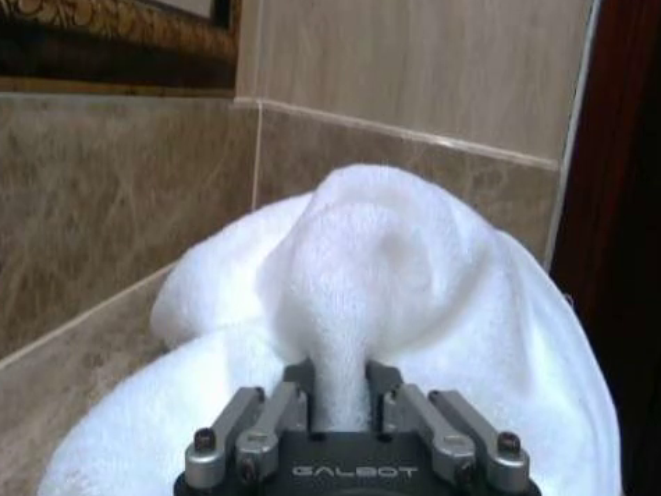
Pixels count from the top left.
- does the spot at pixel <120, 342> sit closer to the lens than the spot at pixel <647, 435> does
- yes
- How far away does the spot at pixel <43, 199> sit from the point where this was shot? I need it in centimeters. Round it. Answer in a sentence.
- The camera sees the spot at pixel <43, 199> at a depth of 26 cm.
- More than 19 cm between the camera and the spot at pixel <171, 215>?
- yes
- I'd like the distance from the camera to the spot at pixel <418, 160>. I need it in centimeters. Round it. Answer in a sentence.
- The estimated depth of the spot at pixel <418, 160> from the camera is 52 cm.
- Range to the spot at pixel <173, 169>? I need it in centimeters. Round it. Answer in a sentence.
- The image puts the spot at pixel <173, 169> at a depth of 39 cm.
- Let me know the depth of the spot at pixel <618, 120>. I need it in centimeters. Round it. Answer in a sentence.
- Relative to the camera, the spot at pixel <618, 120> sits at a depth of 48 cm.
